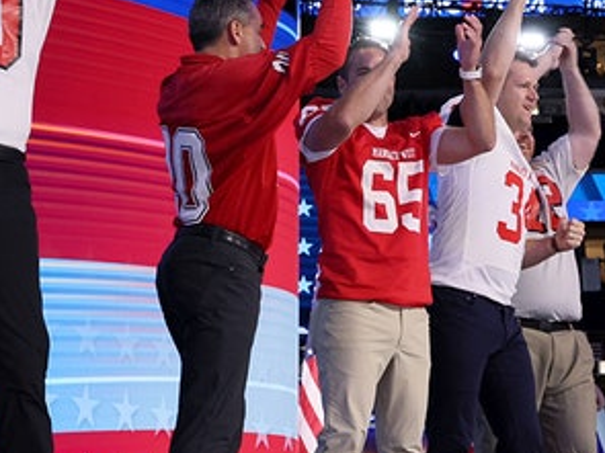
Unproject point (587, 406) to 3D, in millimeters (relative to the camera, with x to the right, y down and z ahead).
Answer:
(1001, 634, 5696)

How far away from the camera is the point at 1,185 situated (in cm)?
370

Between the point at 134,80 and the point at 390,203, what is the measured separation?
2.51 metres

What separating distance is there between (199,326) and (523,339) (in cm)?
158

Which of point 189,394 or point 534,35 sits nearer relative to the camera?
point 189,394

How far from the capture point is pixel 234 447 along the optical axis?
4221mm

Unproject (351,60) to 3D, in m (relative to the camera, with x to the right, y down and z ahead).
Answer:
(0.15, -0.51, 4.87)

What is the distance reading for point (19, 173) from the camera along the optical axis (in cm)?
377

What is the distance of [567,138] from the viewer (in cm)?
613

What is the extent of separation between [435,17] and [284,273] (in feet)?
61.5

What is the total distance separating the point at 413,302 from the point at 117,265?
2415 mm

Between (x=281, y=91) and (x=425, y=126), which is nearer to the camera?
(x=281, y=91)

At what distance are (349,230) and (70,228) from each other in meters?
2.17

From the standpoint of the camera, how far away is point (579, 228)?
542 cm

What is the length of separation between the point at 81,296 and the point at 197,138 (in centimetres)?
259

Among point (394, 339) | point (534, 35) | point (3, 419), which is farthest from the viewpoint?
point (534, 35)

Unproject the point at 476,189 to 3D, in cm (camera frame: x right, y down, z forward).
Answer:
(57, -12, 519)

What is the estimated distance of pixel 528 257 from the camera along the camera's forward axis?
565 centimetres

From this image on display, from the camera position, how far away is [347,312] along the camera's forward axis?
15.6 feet

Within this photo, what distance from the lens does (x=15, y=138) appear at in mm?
3775

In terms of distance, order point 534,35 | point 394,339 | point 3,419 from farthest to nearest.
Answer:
point 534,35, point 394,339, point 3,419

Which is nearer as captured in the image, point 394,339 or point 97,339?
point 394,339

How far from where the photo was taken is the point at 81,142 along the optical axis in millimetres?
6770
